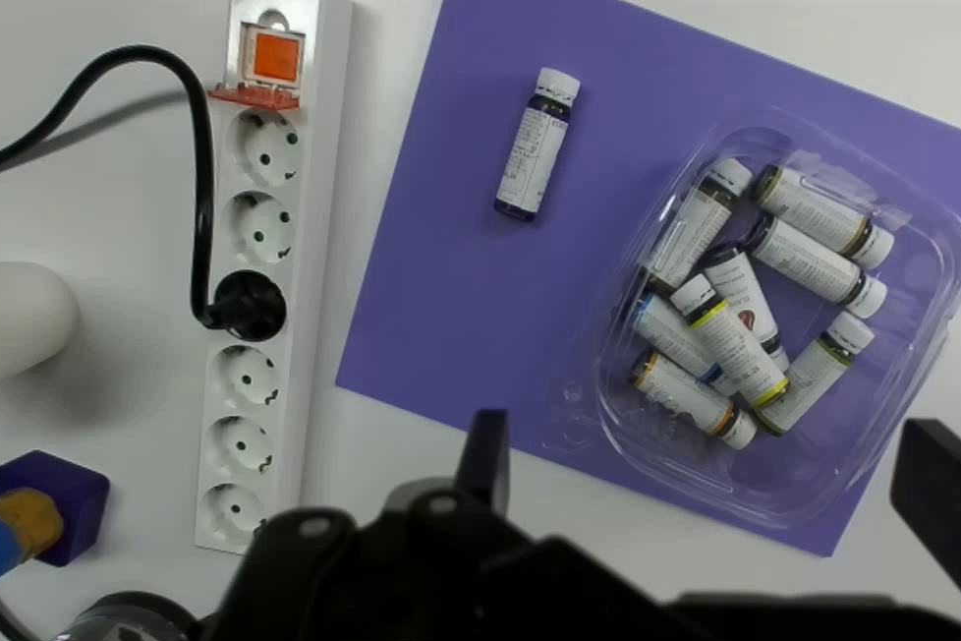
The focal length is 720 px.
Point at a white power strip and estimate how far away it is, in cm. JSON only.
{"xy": [267, 413], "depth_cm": 41.1}
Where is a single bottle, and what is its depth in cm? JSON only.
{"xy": [535, 147], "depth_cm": 37.8}
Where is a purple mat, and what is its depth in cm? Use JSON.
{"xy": [439, 294], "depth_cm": 42.4}
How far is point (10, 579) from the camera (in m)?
0.487
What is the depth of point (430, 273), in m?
0.421
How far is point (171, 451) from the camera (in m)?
0.459
